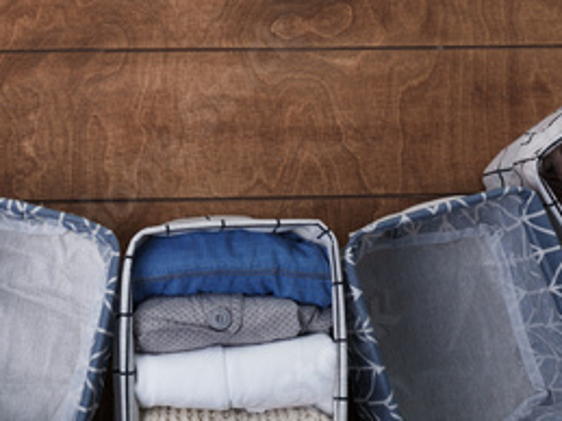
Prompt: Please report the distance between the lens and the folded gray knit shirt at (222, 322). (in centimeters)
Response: 100.4 centimeters.

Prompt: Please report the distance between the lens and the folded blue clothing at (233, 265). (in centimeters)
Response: 102.1 centimeters.

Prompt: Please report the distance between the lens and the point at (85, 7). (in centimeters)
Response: 123.9 centimeters.

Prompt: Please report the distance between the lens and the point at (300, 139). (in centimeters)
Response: 122.3 centimeters.

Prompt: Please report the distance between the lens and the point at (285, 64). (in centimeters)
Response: 123.8 centimeters.

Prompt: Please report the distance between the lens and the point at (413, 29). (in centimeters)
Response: 125.7 centimeters.

